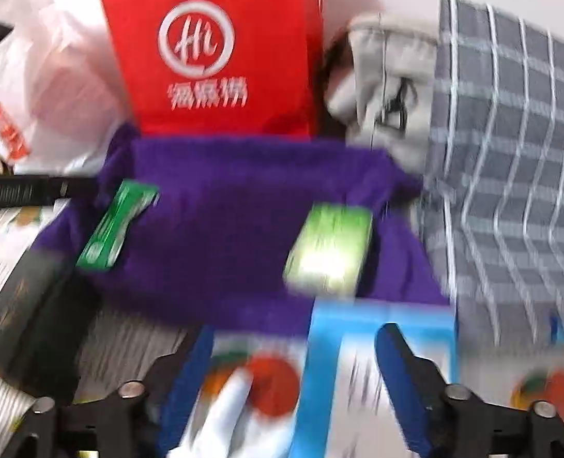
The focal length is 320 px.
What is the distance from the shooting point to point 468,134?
0.23 m

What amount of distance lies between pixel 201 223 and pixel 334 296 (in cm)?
15.8

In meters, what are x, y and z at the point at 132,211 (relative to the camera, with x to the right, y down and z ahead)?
(-0.164, -0.021, 0.323)

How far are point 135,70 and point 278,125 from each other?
0.613 feet

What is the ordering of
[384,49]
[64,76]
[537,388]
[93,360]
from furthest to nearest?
[64,76] > [384,49] > [93,360] > [537,388]

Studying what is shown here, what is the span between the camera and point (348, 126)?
0.35 metres

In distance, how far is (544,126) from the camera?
21.3 cm

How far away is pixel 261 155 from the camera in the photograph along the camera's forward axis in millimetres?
352

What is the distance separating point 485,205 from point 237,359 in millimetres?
262

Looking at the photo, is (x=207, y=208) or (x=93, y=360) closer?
(x=93, y=360)

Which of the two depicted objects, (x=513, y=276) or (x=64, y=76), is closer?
(x=513, y=276)

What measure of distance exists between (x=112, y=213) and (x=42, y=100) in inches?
6.84

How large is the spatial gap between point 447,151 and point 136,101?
1.167ft

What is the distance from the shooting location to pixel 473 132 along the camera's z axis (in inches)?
8.93

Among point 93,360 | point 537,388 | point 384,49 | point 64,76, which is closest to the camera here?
point 537,388

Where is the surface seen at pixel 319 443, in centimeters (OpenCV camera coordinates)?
(1.8, 10.4, 12.9)

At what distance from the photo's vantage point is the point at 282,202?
32.0 centimetres

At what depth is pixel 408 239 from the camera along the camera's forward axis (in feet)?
0.78

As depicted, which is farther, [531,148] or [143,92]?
[143,92]

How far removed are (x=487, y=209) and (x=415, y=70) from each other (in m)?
0.15

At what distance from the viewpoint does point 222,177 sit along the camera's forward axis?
35.8 cm

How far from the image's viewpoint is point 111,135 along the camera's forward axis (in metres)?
0.38

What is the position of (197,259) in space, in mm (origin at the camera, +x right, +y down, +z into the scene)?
(-76, 27, 280)
